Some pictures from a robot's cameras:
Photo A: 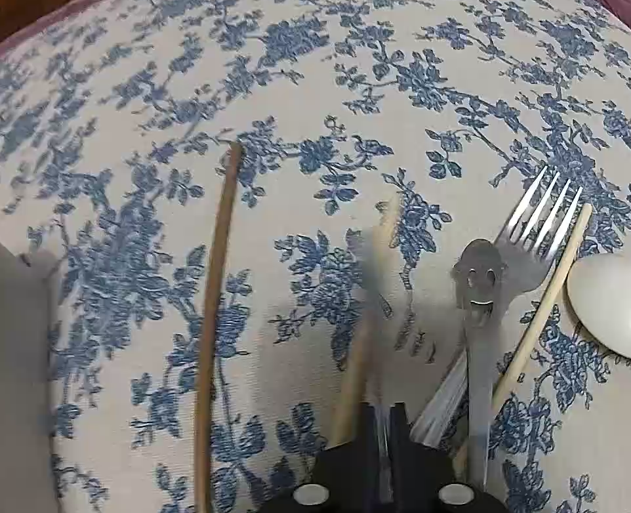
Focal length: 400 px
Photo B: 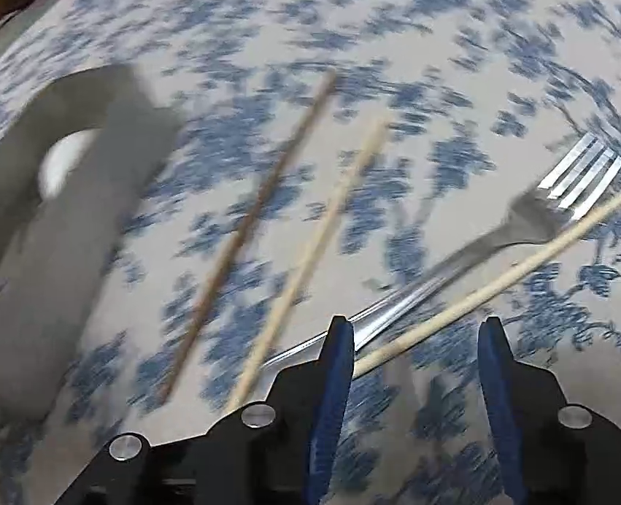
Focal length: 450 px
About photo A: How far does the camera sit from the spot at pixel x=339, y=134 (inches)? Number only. 7.9
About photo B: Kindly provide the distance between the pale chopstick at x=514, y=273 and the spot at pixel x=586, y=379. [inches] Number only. 2.1
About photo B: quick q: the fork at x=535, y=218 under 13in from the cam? yes
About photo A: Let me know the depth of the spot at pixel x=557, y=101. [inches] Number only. 8.4
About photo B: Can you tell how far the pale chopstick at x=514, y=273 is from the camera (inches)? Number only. 6.6
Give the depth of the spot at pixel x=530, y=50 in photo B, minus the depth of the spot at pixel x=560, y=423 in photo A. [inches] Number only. 4.6
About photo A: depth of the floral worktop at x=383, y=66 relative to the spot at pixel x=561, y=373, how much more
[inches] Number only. 4.1
